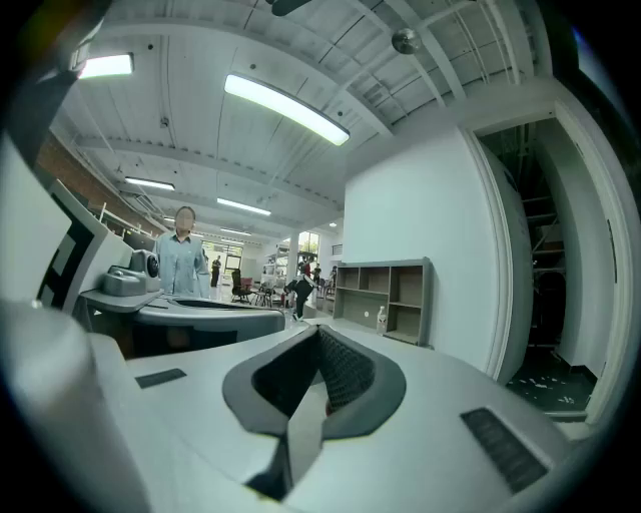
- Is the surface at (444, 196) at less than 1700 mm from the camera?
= Yep
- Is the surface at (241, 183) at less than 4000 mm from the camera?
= Yep
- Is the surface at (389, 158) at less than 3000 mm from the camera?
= Yep
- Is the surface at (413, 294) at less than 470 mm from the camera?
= Nope
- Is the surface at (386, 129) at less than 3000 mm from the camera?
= Yep
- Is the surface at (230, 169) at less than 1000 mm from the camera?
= Nope
